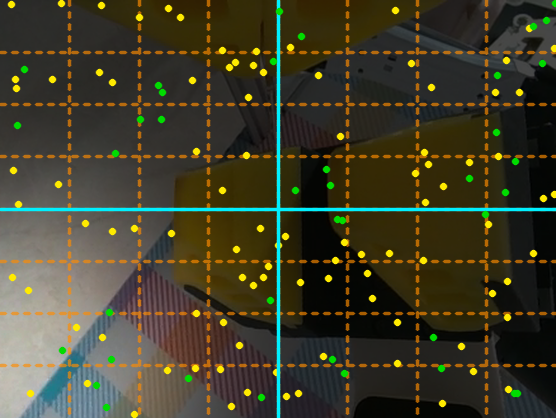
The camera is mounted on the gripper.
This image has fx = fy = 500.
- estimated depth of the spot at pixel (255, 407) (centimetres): 69
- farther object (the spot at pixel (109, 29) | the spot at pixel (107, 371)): spot at pixel (107, 371)
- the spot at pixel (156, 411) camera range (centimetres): 72
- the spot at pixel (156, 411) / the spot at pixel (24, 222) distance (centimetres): 37
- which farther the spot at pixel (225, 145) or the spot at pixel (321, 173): spot at pixel (225, 145)
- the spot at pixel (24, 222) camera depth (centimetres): 50
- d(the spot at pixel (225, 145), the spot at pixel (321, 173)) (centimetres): 58
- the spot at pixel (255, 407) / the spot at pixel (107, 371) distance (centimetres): 24
